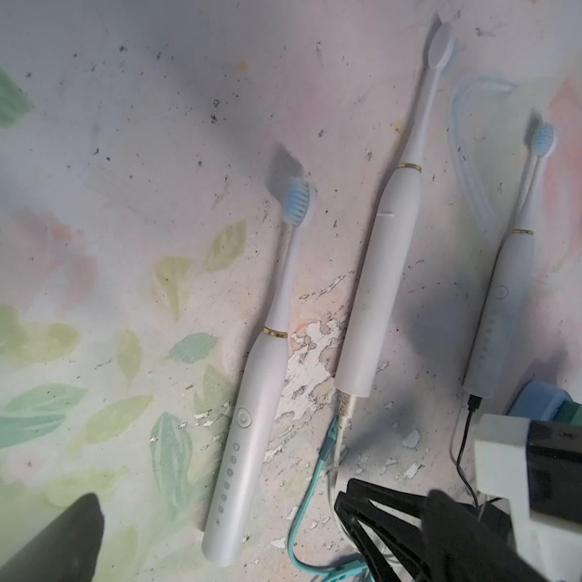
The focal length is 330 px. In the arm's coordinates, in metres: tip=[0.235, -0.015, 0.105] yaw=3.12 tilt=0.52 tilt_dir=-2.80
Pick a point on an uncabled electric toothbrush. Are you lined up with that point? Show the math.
Uncabled electric toothbrush: at (267, 362)
Where the gripper would land: (178, 365)
Offset right in the image ≈ 0.044 m
Offset up in the image ≈ 0.000 m
Image right, in the arm's axes = (cos(yaw), sin(yaw)) = (cos(3.12), sin(3.12)) = (-1.000, 0.022)
Image up, in the arm's axes = (-sin(yaw), cos(yaw)) = (-0.022, -1.000)
Move = offset right · image right + offset up · image up = 0.044 · (-1.000, 0.022) + 0.000 · (-0.022, -1.000) = (-0.044, 0.001) m
Target = tip + move = (0.235, -0.015) + (-0.044, 0.001) = (0.191, -0.014) m
Distance to move = √((-0.044)² + 0.001²) = 0.044 m
Lined up (within 0.02 m)? 0.044 ≥ 0.02, so no
